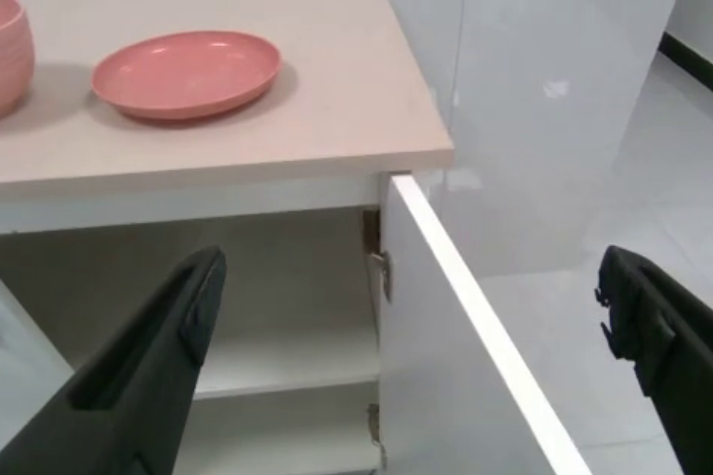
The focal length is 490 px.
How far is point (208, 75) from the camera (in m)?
0.467
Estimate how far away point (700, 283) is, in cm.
133.1
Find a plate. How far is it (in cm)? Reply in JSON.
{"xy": [185, 72], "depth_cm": 47.2}
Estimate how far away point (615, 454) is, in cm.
97.8
